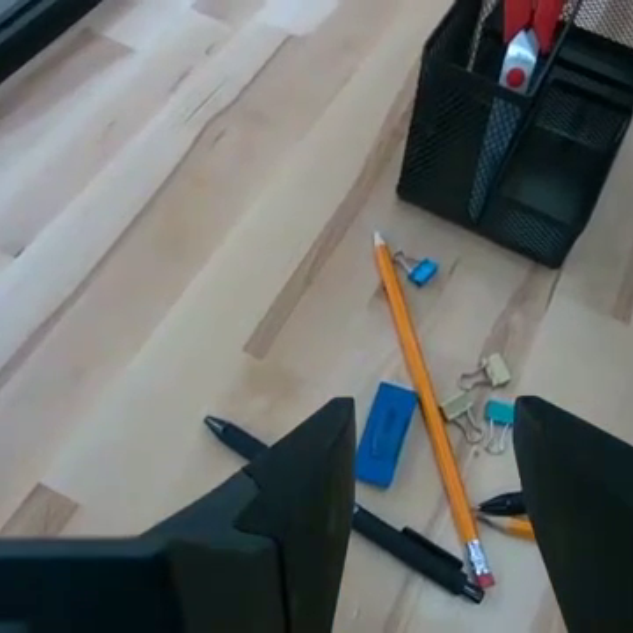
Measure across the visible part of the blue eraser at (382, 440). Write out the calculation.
Real size ≈ 5.1 cm
Endpoints: (368, 485), (401, 384)
Size in pixels = √((401 − 368)² + (485 − 384)²) = 106 px
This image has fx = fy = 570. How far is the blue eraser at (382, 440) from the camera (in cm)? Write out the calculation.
Depth = focal length × real size / size in pixels = 570 × 5.1 / 106 = 27.4 cm
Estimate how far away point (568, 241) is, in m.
0.31
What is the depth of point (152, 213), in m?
0.32
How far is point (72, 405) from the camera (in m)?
0.27
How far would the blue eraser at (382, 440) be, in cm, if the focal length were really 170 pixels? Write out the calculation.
Depth = focal length × real size / size in pixels = 170 × 5.1 / 106 = 8.2 cm
